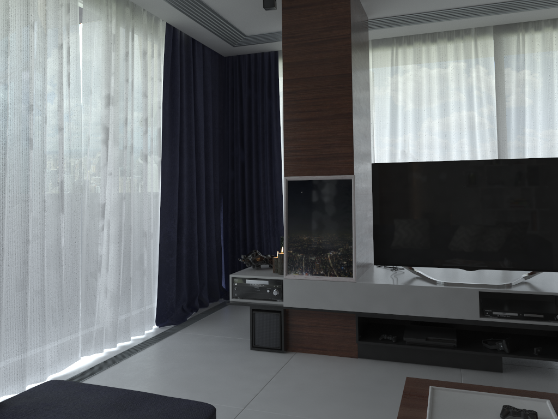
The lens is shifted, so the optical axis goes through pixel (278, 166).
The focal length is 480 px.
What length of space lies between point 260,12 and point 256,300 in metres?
2.25

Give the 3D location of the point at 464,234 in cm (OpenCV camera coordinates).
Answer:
(120, 44, 312)

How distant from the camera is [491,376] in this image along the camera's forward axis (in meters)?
2.84

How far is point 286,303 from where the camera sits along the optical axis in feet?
10.8

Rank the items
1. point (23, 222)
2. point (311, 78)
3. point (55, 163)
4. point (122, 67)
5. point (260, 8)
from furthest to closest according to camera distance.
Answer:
point (260, 8), point (122, 67), point (311, 78), point (55, 163), point (23, 222)

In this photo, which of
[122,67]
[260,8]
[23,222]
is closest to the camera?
[23,222]

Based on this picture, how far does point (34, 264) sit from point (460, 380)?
2.57 meters

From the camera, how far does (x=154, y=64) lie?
13.2 ft

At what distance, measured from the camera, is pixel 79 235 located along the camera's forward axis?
314 cm

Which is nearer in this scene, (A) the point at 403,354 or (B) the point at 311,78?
(A) the point at 403,354

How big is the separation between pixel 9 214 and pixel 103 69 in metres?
1.20

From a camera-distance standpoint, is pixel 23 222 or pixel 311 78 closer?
pixel 23 222

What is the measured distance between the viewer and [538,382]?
2.73m

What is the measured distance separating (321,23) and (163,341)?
2580 millimetres

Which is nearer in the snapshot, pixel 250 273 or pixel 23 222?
pixel 23 222

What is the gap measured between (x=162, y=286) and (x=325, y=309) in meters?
1.52

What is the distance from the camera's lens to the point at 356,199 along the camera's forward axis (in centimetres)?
327

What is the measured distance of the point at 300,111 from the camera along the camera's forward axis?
337 cm

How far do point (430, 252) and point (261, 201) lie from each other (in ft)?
7.13

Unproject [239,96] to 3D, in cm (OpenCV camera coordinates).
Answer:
(-42, -74, 507)

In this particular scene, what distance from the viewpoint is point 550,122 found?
413 cm

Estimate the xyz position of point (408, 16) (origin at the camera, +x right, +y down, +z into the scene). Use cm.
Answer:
(108, -125, 401)

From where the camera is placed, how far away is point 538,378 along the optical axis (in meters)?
2.80
